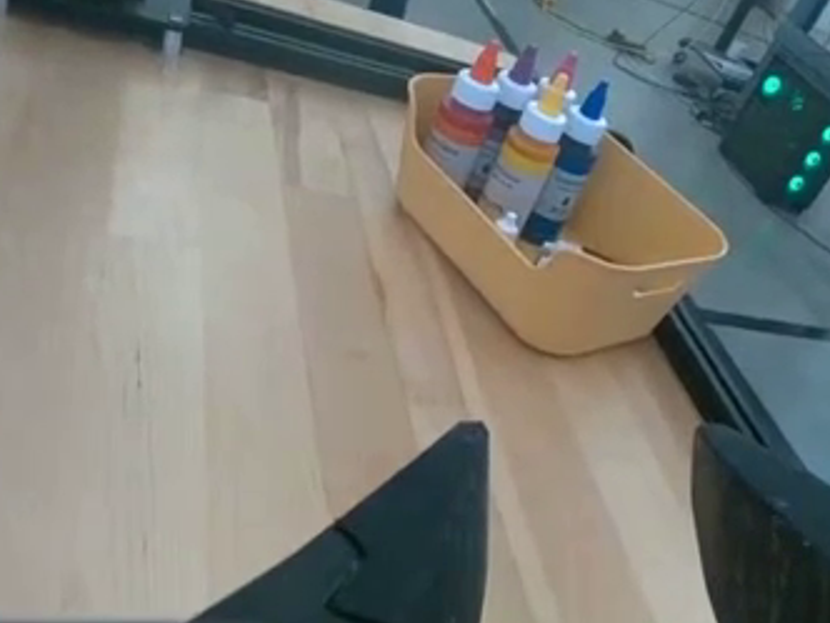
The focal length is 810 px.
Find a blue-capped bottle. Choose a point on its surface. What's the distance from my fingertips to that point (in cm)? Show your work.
Where the fingertips would meet: at (599, 472), depth ≈ 10.9 cm
Blue-capped bottle: at (586, 116), depth ≈ 52.5 cm
Forward = object depth − fingertip depth = 52.5 − 10.9 = 41.6 cm
Right of the fingertips ≈ 3.2 cm
Down from the fingertips ≈ -15.9 cm
Straight-line distance = √(forward² + right² + down²) = √(41.6² + 3.2² + (-15.9)²) = 44.6 cm
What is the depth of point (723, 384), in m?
0.50
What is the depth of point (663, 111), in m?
3.92
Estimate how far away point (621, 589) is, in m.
0.37
